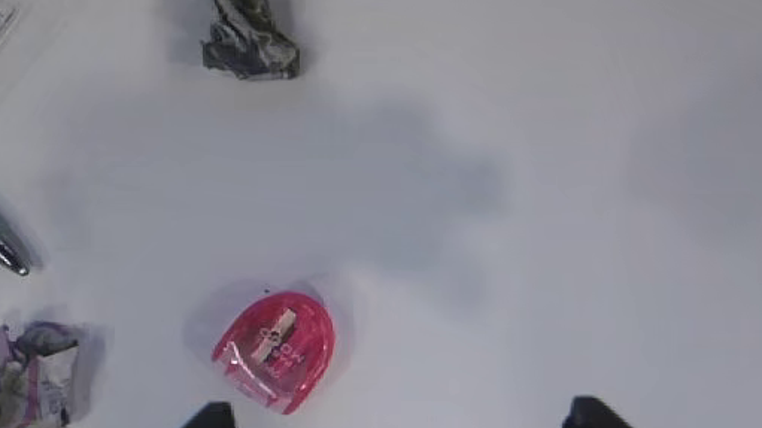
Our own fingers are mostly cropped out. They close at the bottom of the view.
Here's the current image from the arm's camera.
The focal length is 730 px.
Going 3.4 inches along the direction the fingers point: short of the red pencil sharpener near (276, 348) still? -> yes
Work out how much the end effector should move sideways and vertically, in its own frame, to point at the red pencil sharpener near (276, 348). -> 1.6 inches to the left, 2.3 inches down
